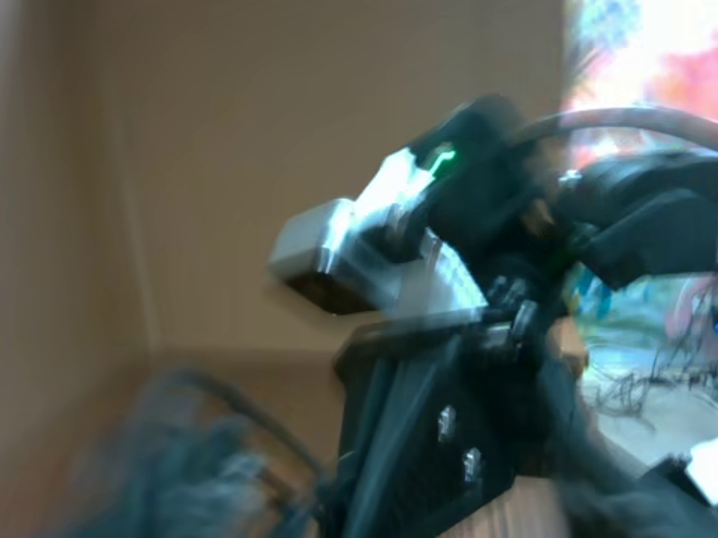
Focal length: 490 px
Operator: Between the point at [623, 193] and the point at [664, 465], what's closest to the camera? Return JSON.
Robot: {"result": "point at [623, 193]"}
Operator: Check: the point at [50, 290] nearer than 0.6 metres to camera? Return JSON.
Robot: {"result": false}
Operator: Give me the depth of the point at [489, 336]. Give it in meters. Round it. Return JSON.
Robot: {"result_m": 0.19}
